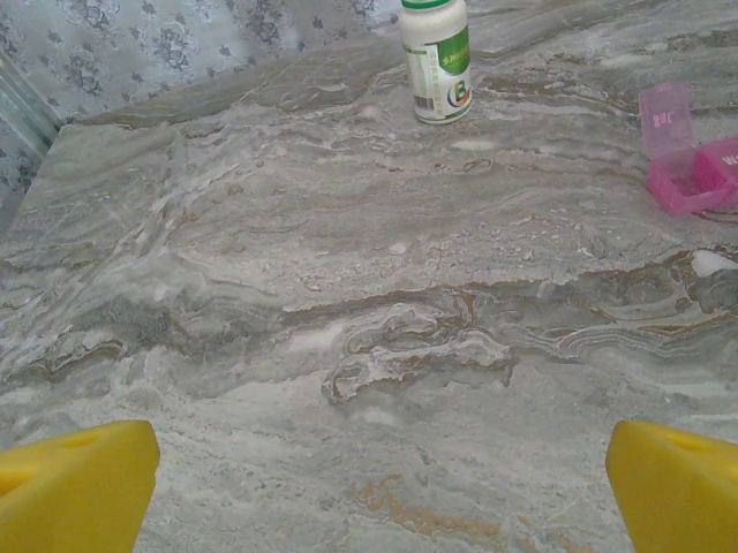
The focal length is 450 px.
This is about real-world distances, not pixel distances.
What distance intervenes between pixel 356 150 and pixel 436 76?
0.087m

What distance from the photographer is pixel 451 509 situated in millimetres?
203

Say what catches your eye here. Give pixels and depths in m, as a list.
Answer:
- pill case [691,172]: 0.267 m
- bottle [437,57]: 0.331 m

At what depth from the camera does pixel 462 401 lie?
0.232 m

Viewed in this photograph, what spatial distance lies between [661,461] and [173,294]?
31.7cm

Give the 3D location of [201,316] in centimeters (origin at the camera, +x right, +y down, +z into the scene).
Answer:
(-11.8, 2.7, 30.8)

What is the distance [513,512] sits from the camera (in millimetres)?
197

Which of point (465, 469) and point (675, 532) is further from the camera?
point (465, 469)

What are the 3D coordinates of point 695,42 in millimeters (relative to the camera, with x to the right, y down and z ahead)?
(266, -195, 370)

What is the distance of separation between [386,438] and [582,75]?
0.337 m

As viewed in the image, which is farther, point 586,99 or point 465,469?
point 586,99

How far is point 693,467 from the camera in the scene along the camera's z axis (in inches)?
2.73

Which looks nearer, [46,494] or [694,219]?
[46,494]

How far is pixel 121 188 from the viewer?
43.0 centimetres

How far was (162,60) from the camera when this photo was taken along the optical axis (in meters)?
0.539

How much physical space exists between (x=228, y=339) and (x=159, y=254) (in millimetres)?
118

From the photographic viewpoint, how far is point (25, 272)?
1.254 ft

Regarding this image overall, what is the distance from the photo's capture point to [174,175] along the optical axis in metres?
0.422
